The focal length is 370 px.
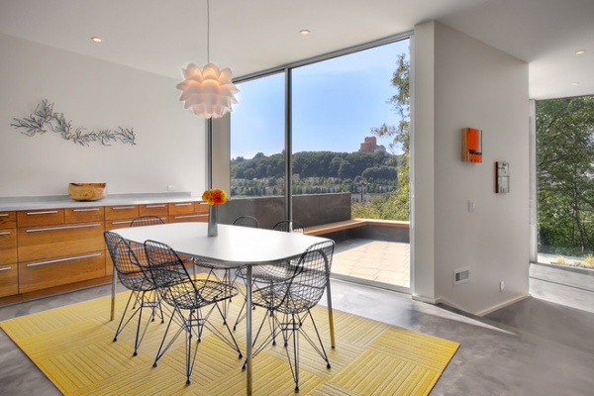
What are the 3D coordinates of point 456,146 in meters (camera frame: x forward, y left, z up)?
(3.87, -1.68, 0.55)

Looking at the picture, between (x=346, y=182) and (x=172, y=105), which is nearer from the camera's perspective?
(x=346, y=182)

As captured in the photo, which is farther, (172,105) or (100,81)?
(172,105)

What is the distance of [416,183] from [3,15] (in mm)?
4313

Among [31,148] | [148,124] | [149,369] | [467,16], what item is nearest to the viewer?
[149,369]

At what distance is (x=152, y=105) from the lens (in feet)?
17.7

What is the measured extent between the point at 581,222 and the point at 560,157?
117cm

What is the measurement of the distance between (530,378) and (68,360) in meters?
3.04

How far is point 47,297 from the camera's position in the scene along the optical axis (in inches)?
155

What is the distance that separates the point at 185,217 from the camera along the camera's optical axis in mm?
5141

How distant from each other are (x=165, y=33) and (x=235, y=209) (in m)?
2.73

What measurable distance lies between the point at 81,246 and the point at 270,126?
2821 mm

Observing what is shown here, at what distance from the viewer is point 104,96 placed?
4.84m

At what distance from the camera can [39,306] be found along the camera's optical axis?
366 cm

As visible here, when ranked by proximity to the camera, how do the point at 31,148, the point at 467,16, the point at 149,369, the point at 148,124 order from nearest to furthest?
the point at 149,369 → the point at 467,16 → the point at 31,148 → the point at 148,124

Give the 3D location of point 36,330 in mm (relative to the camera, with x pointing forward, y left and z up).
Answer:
(3055, 2163, -1096)

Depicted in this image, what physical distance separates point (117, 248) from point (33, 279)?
175cm

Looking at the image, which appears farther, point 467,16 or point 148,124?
point 148,124

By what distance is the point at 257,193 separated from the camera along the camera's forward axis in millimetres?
5469

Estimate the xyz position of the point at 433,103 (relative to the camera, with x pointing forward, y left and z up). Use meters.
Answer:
(3.61, -1.33, 0.93)

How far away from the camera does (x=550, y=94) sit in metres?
6.41

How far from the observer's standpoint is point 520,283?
4.94m

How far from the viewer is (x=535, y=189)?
6809mm
